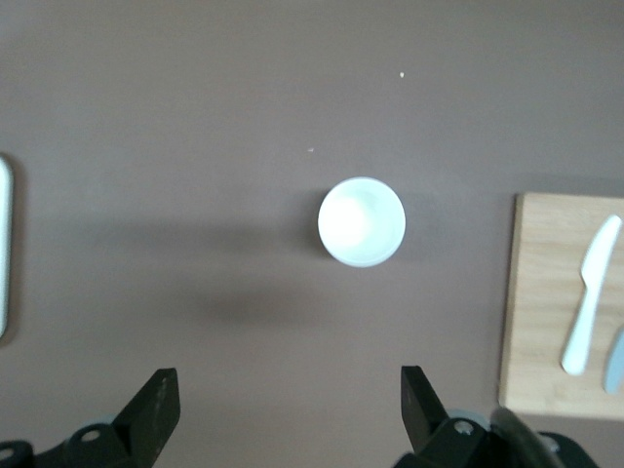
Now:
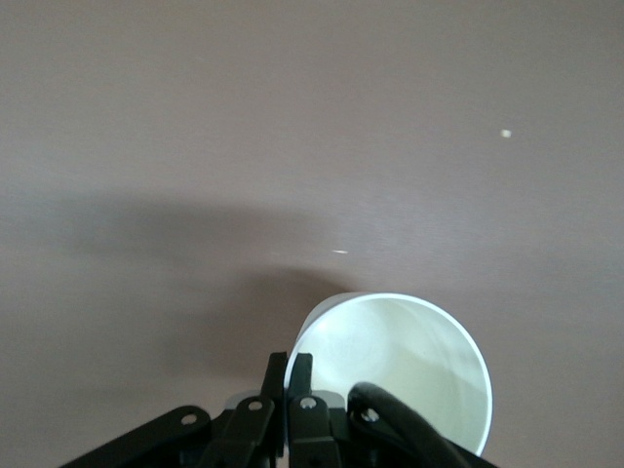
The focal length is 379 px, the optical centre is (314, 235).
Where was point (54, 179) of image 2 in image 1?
[156, 122]
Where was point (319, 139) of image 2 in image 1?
[297, 88]
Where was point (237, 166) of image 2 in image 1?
[253, 107]
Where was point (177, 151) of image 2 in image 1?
[220, 101]
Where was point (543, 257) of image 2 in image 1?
[431, 145]
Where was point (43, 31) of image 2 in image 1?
[144, 42]
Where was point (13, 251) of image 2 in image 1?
[138, 162]
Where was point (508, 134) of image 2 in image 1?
[405, 75]
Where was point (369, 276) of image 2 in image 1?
[331, 162]
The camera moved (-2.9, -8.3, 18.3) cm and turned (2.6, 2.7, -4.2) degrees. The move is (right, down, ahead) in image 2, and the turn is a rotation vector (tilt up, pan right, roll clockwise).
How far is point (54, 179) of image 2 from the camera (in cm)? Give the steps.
Match in image 1: (156, 122)
Lens distortion: small
With the camera's turn undone = (156, 122) rotated by (-2.6, -2.7, 4.2) degrees = (145, 126)
Shift in x = 145 − 54 = 91 px
Pixels from centre = 145 − 314 = -169 px
Depth = (focal length × move right − pixels from centre × move ahead) / shift = (379 × (-2.9) − (-169) × 18.3) / 91 = (-1099.1 − (-3092.7)) / 91 = 1993.6 / 91 = 21.9 cm
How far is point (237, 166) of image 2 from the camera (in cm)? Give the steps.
Match in image 1: (253, 107)
Lens distortion: small
With the camera's turn undone = (253, 107) rotated by (-2.6, -2.7, 4.2) degrees = (244, 120)
Shift in y = 120 − 166 = -46 px
Pixels from centre = 120 − 235 = -115 px
Depth = (focal length × move down − pixels from centre × move ahead) / shift = (379 × (-8.3) − (-115) × 18.3) / (-46) = (-3145.7 − (-2104.5)) / (-46) = -1041.2 / (-46) = 22.6 cm
